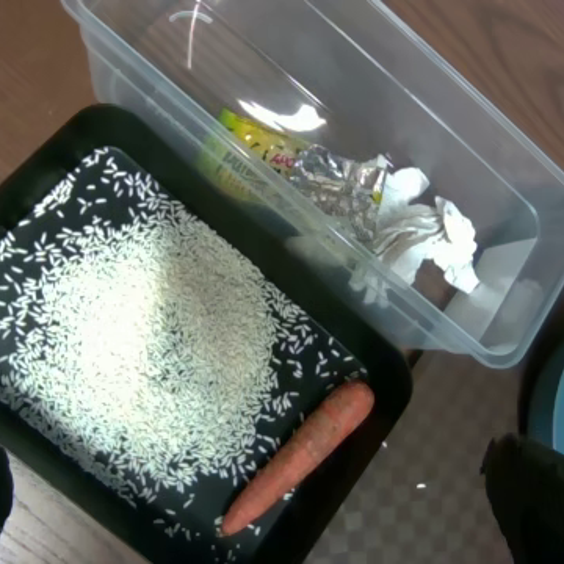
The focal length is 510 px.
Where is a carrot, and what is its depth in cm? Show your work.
Position in the image: (340, 414)
Edge pixels: (222, 532), (367, 387)
Apparent size = sqrt((367 - 222)**2 + (532 - 387)**2) = 205 px
Real size ~ 12.7 cm
Depth = focal length * real size / apparent size = 510 * 12.7 / 205 = 31.6 cm
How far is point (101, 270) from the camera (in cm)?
32.4
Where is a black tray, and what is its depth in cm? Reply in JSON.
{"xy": [104, 126], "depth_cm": 32.1}
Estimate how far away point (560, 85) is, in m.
0.454
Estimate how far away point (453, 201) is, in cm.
37.7
